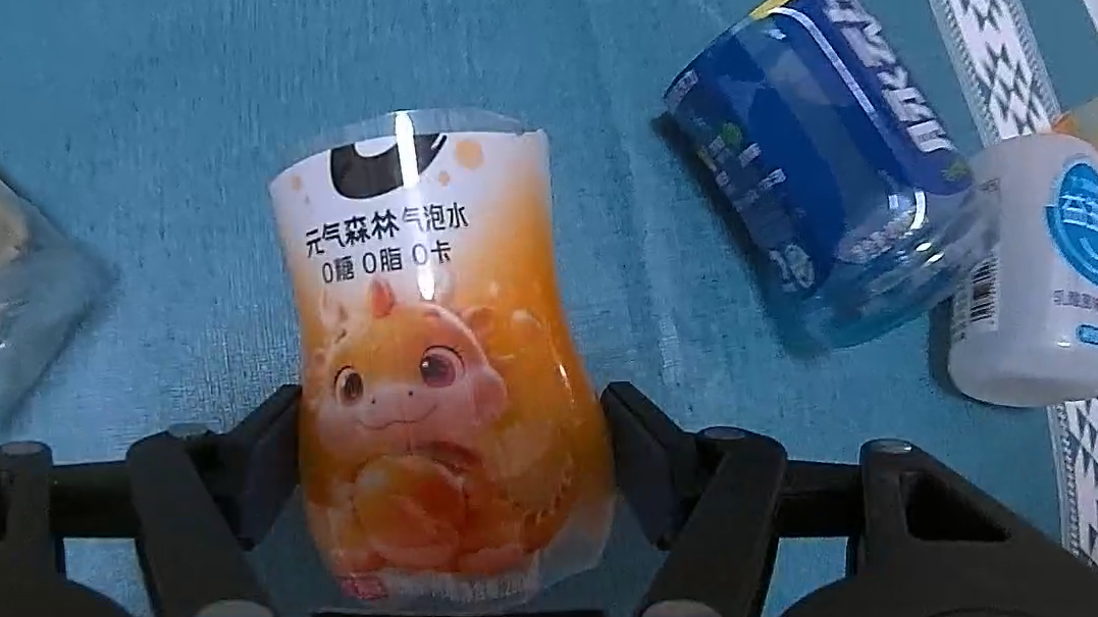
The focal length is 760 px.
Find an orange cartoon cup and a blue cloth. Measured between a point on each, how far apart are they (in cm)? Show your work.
Orange cartoon cup: at (458, 467), depth ≈ 11.9 cm
Blue cloth: at (135, 66), depth ≈ 20.3 cm
Difference in the image plane ≈ 12.7 cm
Depth difference = 20.3 − 11.9 = 8.4 cm
Straight-line distance = √(difference in the image plane² + depth difference²) = √(12.7² + 8.4²) = 15.2 cm
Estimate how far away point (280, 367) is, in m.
0.186
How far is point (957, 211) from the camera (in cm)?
16.3
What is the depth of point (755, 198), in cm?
18.7
